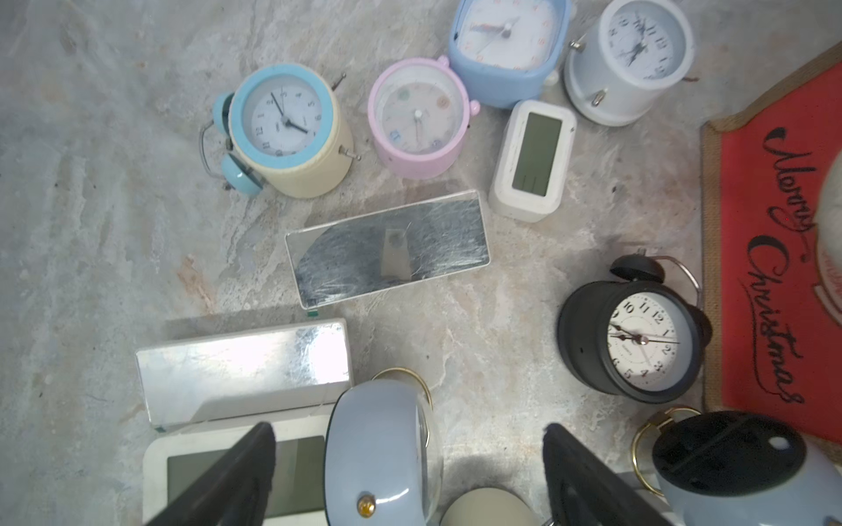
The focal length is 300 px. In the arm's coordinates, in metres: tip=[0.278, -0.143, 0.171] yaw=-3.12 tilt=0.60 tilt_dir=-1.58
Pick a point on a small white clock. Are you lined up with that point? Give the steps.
Small white clock: pixel (530, 174)
Going straight down, the gripper lands at: (411, 356)
Error right in the picture ≈ 0.097 m
Error up in the picture ≈ 0.139 m
Picture right, in the arm's axes = (cos(yaw), sin(yaw)) = (cos(-3.12), sin(-3.12)) = (-1.000, -0.022)
Picture up, in the arm's axes = (-sin(yaw), cos(yaw)) = (0.022, -1.000)
Move = error right · picture right + error up · picture up = 0.097 · (-1.000, -0.022) + 0.139 · (0.022, -1.000) = (-0.094, -0.141) m
Goal = tip + move = (0.278, -0.143) + (-0.094, -0.141) = (0.184, -0.284) m
Length of the move = √((-0.094)² + (-0.141)²) = 0.169 m
Lined up (within 0.02 m)? 0.169 ≥ 0.02, so no
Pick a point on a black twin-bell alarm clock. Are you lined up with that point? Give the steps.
Black twin-bell alarm clock: pixel (633, 335)
Going straight down, the gripper lands at: (411, 356)
Error right in the picture ≈ 0.163 m
Error up in the picture ≈ 0.019 m
Picture right, in the arm's axes = (cos(yaw), sin(yaw)) = (cos(-3.12), sin(-3.12)) = (-1.000, -0.022)
Picture up, in the arm's axes = (-sin(yaw), cos(yaw)) = (0.022, -1.000)
Move = error right · picture right + error up · picture up = 0.163 · (-1.000, -0.022) + 0.019 · (0.022, -1.000) = (-0.163, -0.023) m
Goal = tip + move = (0.278, -0.143) + (-0.163, -0.023) = (0.115, -0.166) m
Length of the move = √((-0.163)² + (-0.023)²) = 0.165 m
Lined up (within 0.02 m)? 0.165 ≥ 0.02, so no
